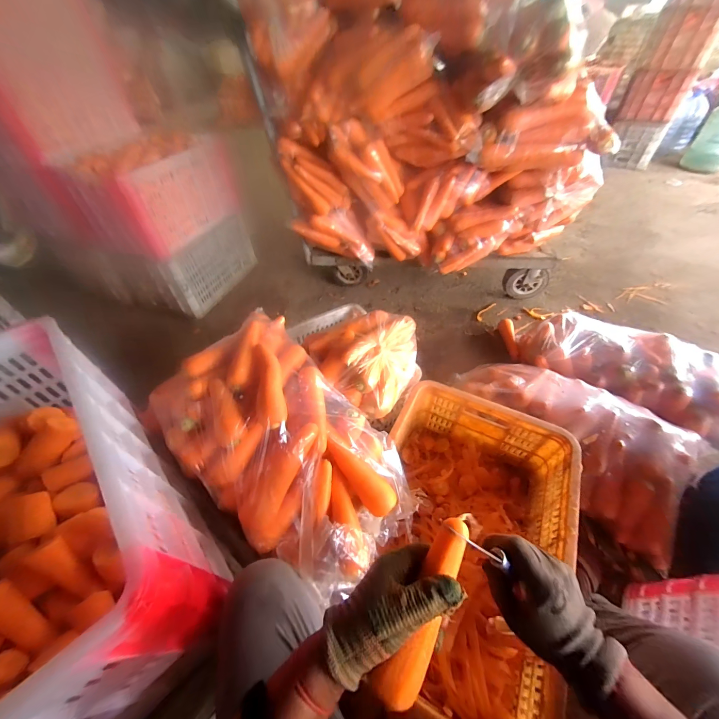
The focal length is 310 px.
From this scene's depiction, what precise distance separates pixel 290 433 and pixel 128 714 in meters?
0.40

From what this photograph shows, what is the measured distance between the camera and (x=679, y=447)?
29.69 inches

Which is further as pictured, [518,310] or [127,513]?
[518,310]

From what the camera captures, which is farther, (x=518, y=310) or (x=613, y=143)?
(x=518, y=310)

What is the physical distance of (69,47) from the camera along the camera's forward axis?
114.0 cm

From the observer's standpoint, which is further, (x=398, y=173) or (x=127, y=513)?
(x=398, y=173)

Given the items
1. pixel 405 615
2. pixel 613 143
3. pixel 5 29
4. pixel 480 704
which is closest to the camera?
pixel 405 615

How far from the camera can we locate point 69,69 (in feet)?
3.75

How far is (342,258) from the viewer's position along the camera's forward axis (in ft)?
4.37

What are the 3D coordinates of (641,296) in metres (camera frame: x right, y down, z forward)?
(1.265, -0.284, 1.398)

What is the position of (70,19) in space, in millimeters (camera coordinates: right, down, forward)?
(-1050, -1234, 1131)

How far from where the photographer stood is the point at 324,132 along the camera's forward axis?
0.95 metres

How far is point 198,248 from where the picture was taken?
4.234 feet

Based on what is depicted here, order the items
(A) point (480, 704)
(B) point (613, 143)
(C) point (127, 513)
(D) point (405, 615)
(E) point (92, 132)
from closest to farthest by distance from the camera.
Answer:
(D) point (405, 615)
(C) point (127, 513)
(A) point (480, 704)
(B) point (613, 143)
(E) point (92, 132)

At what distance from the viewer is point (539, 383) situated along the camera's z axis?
2.823ft

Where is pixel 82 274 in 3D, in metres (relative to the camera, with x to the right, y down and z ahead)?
(-1.195, -0.369, 1.344)

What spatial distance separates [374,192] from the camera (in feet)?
3.39

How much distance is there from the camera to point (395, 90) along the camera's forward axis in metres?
0.84

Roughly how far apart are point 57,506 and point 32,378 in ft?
0.81

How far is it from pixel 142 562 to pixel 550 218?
1.30 metres

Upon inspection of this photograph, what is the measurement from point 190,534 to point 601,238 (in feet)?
7.31

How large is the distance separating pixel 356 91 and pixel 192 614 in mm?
1148

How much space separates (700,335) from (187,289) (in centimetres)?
209.9
